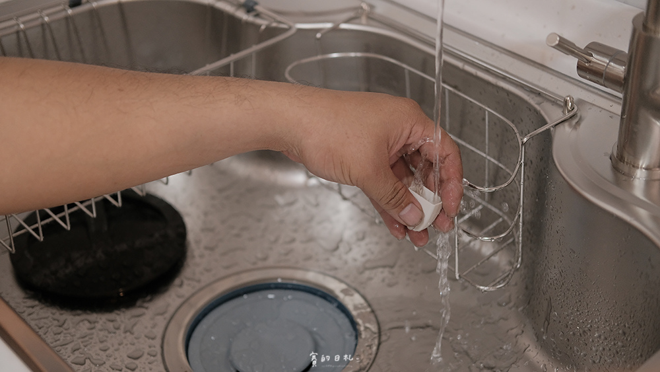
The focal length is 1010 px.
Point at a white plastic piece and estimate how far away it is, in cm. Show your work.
Pixel: (428, 207)
Edge pixels: (425, 228), (428, 189)
Size in the image = √((428 − 425)² + (228 − 189)²) = 39 px
Real size ≈ 3.2 cm
Depth = focal length × real size ÷ size in the image = 1010 × 3.2 ÷ 39 = 82.9 cm
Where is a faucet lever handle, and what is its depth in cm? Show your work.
Pixel: (594, 61)
Edge pixels: (548, 36), (625, 76)
Size in the image = √((625 − 548)² + (76 − 36)²) = 87 px
Real size ≈ 7.1 cm
Depth = focal length × real size ÷ size in the image = 1010 × 7.1 ÷ 87 = 82.4 cm
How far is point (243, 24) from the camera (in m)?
1.11
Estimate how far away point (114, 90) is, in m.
0.79
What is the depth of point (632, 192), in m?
0.80
